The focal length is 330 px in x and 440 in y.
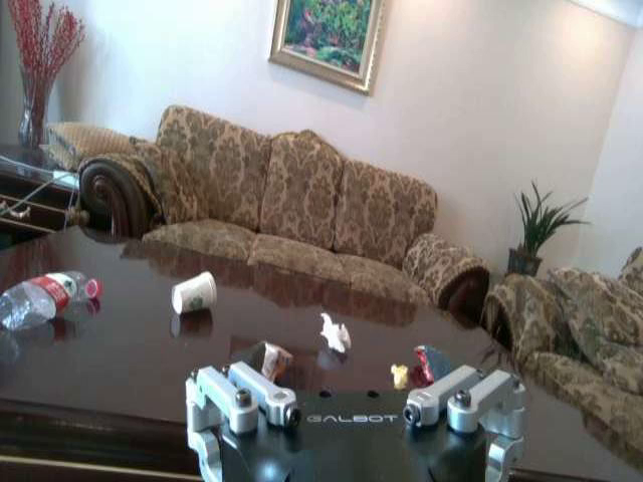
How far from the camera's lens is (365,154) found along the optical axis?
2691mm

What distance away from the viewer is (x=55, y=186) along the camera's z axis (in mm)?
1675

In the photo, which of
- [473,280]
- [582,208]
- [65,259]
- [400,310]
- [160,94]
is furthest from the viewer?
[582,208]

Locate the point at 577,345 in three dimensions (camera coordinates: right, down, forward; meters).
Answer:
(1.260, 0.382, 1.618)

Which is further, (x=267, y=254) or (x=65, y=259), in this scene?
(x=267, y=254)

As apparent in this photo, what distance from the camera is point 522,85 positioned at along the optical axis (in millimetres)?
2783

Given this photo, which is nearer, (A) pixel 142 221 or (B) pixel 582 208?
(A) pixel 142 221

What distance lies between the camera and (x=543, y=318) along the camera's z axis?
1.64 metres

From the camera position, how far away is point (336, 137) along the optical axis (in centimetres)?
264.3

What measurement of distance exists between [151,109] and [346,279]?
1.78m

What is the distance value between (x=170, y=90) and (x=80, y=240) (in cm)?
158.3

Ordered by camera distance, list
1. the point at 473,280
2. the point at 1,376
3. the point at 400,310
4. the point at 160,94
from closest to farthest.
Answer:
the point at 1,376 < the point at 400,310 < the point at 473,280 < the point at 160,94

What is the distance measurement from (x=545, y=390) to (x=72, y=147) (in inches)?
97.75

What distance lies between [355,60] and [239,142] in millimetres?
1040

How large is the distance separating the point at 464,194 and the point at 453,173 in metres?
0.18

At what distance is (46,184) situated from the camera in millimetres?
1643

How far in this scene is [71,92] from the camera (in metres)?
2.35

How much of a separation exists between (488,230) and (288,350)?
8.577 ft

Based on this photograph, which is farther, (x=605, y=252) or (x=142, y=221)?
(x=605, y=252)

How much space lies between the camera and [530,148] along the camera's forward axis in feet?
9.41

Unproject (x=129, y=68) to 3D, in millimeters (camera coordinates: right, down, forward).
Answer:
(-1435, -963, 2375)

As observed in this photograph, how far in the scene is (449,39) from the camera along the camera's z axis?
2648 millimetres

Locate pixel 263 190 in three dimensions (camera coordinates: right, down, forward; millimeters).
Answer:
(-435, -288, 2315)
